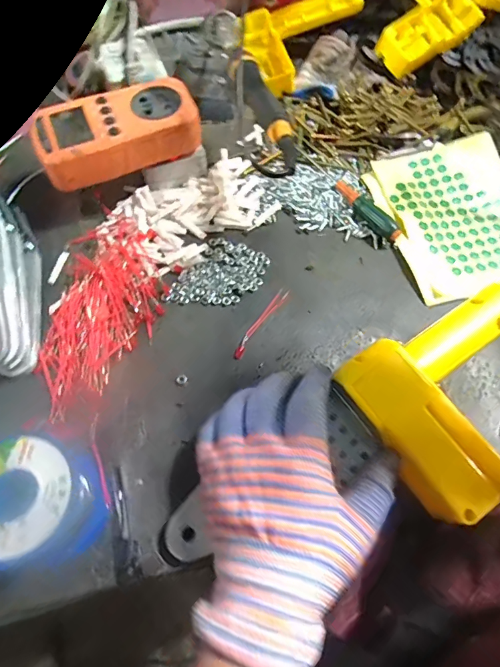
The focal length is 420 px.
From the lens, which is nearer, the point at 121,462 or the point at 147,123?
the point at 121,462

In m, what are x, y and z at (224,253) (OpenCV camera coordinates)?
(-0.022, -0.069, 0.360)

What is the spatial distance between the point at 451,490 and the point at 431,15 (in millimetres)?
501

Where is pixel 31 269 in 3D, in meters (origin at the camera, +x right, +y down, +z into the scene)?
(-0.171, -0.050, 0.327)

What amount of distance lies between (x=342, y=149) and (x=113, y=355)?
0.30m

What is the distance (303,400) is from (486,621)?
19.2cm

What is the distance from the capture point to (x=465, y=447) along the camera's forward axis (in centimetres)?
24.4

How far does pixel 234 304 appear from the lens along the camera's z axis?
13.32 inches

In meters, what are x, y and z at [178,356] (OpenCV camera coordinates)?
(-0.054, 0.017, 0.316)

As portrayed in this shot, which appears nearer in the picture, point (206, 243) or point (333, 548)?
point (333, 548)

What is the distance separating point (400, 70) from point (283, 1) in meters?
0.17

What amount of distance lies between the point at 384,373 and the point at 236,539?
13.0 centimetres

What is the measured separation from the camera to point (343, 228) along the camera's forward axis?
37.6cm

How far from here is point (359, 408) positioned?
0.26 metres

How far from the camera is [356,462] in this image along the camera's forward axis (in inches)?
10.19

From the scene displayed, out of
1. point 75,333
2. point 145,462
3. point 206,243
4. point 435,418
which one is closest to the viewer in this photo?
point 435,418

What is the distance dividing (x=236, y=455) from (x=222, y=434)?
0.02m

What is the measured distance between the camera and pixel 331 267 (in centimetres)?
36.3

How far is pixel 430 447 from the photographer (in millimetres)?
245

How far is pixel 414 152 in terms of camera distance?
0.40 m

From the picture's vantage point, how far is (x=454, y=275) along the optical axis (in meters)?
0.35

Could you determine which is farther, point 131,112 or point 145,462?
point 131,112

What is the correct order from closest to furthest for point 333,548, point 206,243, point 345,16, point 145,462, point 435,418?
1. point 333,548
2. point 435,418
3. point 145,462
4. point 206,243
5. point 345,16
